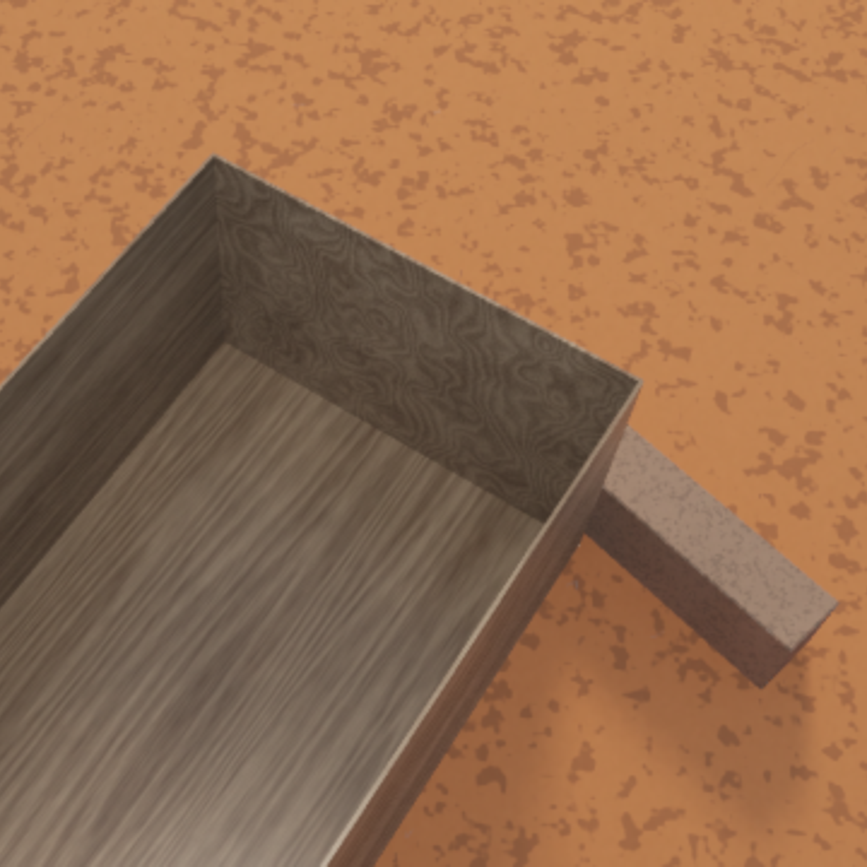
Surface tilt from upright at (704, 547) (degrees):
90
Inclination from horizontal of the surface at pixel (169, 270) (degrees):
90
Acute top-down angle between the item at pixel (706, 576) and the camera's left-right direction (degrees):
45
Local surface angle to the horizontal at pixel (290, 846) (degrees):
0
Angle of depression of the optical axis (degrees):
59
